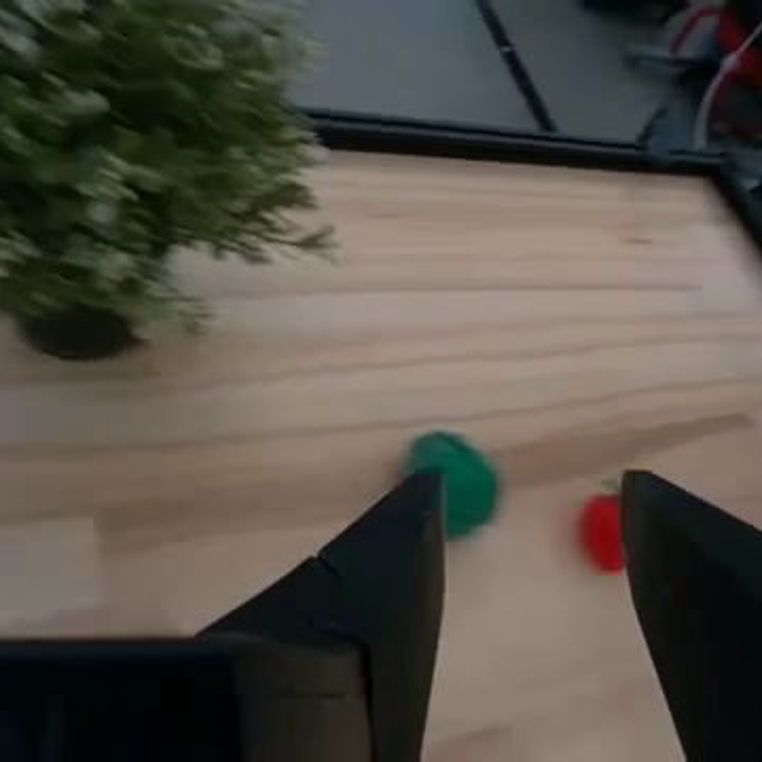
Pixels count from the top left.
how much the gripper must go left-right, up-down and front-back for touching the red fruit? (Unit: millimetres)
Answer: Approximately 60 mm right, 141 mm down and 230 mm forward.
